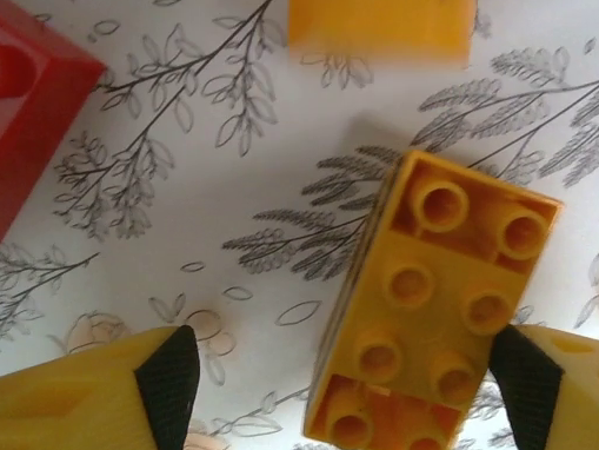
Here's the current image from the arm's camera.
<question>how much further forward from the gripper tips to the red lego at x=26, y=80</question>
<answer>about 10 mm</answer>
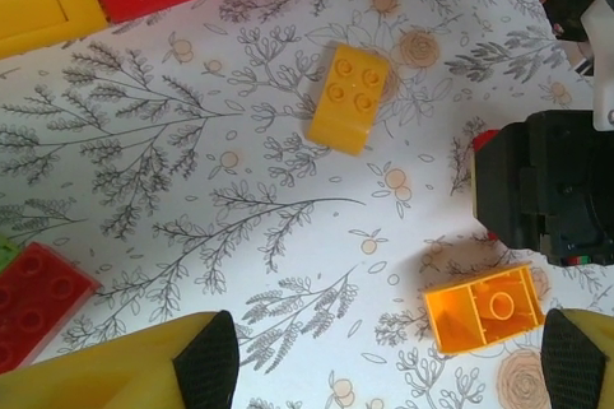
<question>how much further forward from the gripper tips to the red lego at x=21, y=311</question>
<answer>about 86 mm</answer>
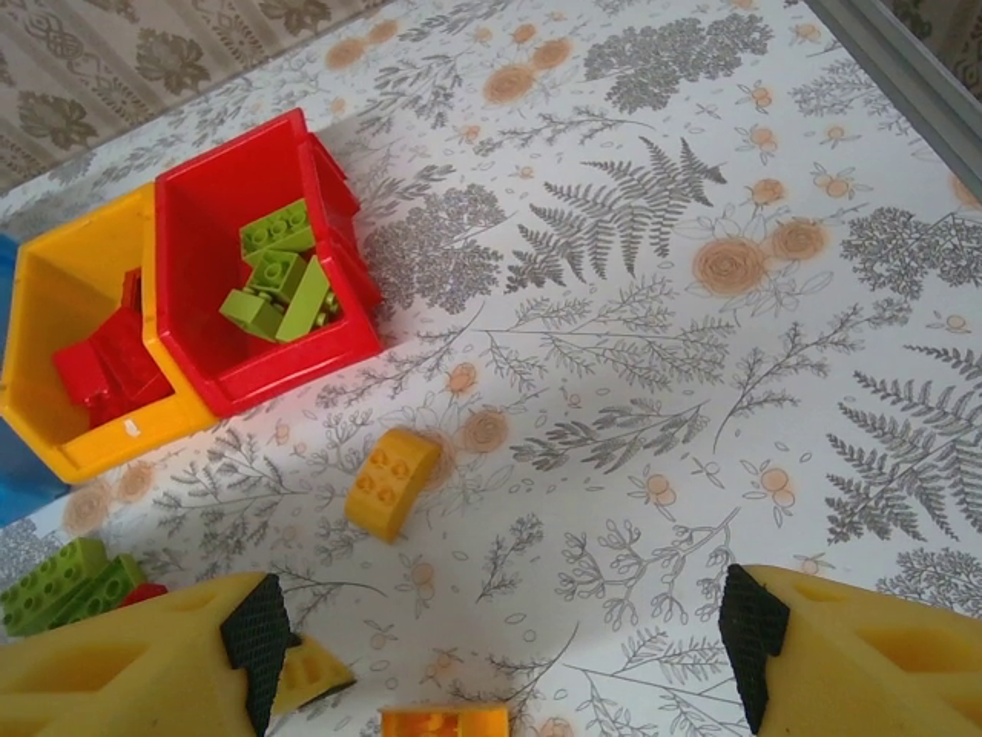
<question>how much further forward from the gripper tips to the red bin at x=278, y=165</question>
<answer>about 382 mm</answer>
